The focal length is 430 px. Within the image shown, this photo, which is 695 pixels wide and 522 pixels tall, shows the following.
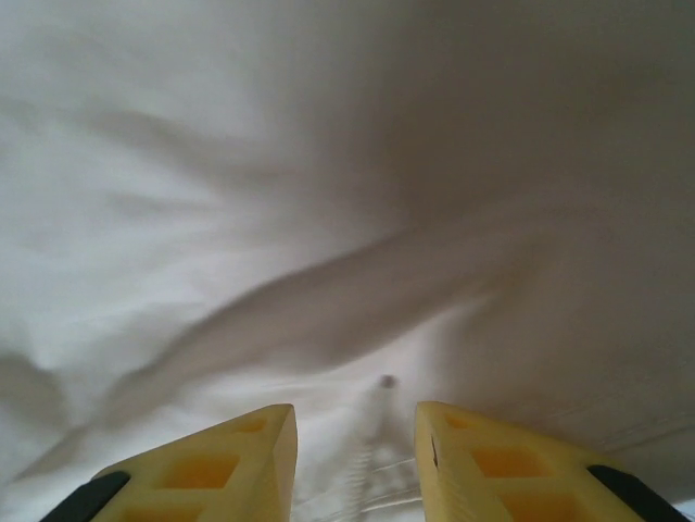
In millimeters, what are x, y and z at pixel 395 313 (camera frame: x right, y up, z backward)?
(12, -15, -117)

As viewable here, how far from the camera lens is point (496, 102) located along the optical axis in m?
0.09

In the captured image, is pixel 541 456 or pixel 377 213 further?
pixel 377 213

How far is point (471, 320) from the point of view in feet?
0.35

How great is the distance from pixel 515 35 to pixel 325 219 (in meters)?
0.06

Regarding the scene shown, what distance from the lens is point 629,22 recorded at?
0.07 m

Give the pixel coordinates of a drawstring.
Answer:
[371,435]

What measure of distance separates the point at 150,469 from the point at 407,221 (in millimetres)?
75

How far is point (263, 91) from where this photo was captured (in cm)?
11.0

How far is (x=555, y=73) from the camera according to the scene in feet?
0.26

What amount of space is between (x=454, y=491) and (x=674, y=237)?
6.5cm

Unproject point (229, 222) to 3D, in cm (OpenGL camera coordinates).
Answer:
(-3.6, 1.1, -12.7)

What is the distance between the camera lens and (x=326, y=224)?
11.7 cm

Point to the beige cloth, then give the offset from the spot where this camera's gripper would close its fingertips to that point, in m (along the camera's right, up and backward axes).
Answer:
[272, 196], offset (-0.023, 0.054, -0.027)

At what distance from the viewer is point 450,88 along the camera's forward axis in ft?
0.29

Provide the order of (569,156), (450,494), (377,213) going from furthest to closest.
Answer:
(377,213), (569,156), (450,494)

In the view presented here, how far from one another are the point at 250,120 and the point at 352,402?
89 millimetres

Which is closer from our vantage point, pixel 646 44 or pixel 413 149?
pixel 646 44

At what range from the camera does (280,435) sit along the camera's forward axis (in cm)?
7.6
